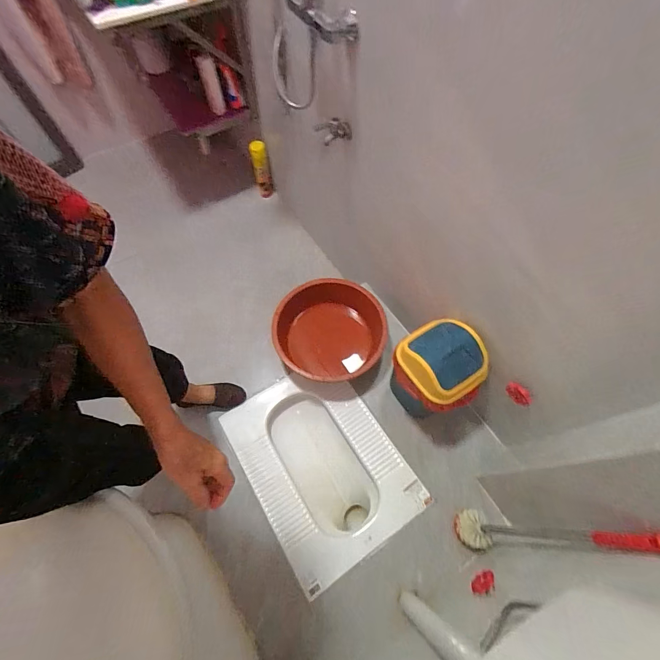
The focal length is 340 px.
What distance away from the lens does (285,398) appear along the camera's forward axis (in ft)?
3.829

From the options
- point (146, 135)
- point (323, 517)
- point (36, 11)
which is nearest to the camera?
point (323, 517)

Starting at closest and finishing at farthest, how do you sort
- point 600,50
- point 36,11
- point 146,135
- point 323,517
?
point 600,50, point 323,517, point 36,11, point 146,135

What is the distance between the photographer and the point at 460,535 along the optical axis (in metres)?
0.933

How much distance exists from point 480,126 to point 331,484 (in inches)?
48.12

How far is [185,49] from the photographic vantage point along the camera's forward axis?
125.5 cm

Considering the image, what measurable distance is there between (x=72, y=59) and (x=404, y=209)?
1562mm

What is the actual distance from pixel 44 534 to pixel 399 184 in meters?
1.463

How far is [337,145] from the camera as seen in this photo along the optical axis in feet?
4.568

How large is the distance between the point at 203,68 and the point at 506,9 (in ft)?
3.486

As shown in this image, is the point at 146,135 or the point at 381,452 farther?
the point at 146,135

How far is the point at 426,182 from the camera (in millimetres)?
1292

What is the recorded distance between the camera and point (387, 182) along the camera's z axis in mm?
1390

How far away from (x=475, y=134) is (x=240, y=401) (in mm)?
1150

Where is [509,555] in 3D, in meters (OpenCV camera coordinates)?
(0.448, 0.564, 0.848)

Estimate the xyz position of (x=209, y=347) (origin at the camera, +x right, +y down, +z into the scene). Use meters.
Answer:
(-0.502, 0.074, 1.410)

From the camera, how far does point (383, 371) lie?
3.765ft

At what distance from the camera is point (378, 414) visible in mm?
1129

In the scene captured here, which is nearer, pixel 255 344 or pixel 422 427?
pixel 422 427

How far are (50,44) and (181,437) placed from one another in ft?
6.317

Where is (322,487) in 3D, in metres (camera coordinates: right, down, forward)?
(-0.024, 0.520, 1.122)

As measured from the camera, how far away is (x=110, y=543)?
0.643 metres

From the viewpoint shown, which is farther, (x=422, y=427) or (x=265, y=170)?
(x=265, y=170)
